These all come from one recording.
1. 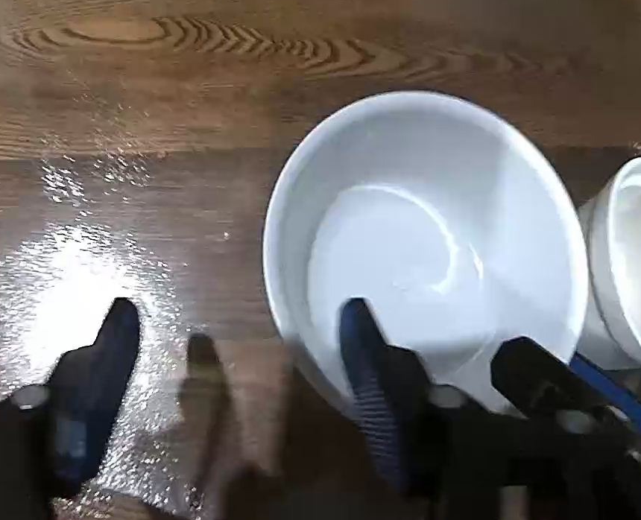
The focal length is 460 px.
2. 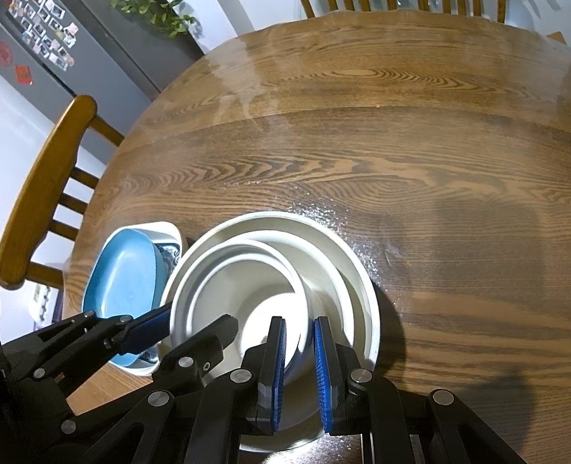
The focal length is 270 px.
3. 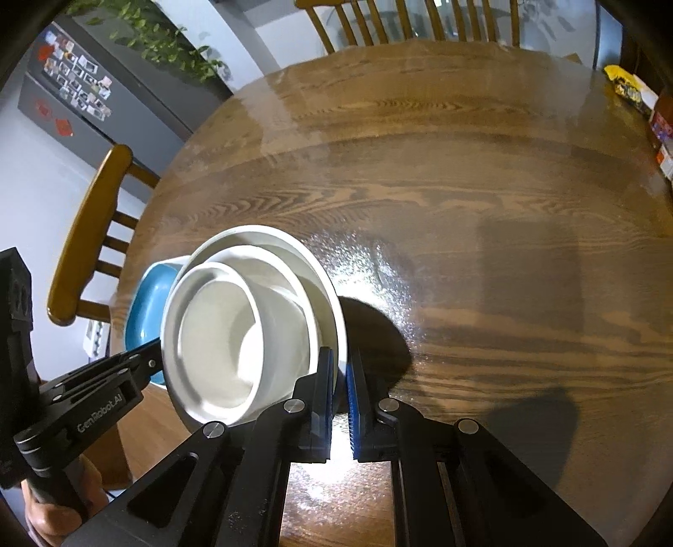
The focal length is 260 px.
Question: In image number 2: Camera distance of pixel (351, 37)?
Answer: Roughly 324 mm.

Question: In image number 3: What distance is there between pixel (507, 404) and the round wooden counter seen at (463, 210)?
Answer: Roughly 151 mm.

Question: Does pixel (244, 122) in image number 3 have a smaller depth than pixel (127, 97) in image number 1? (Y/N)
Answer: N.

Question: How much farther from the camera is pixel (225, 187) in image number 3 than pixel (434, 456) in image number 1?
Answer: 230 mm.

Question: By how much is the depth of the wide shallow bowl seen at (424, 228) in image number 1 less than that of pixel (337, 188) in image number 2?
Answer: 37 mm.

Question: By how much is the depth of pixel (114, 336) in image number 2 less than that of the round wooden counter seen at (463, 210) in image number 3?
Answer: 73 mm.

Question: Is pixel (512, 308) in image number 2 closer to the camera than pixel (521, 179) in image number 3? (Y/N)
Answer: Y.

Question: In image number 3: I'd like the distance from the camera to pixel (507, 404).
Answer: Roughly 132 mm.

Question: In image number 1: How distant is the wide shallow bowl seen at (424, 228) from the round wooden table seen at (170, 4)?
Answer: Roughly 163 mm.

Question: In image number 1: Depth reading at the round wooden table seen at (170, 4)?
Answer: Roughly 194 mm.

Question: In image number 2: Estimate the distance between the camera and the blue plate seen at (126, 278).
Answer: Roughly 244 mm.

